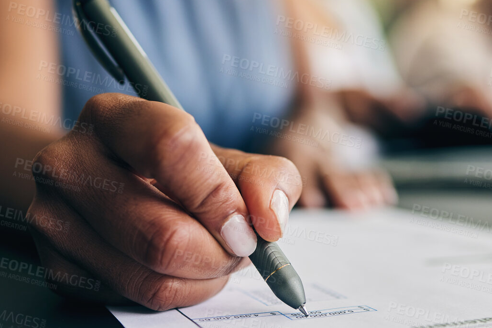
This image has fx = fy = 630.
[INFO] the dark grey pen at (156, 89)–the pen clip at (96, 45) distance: 3.3 cm
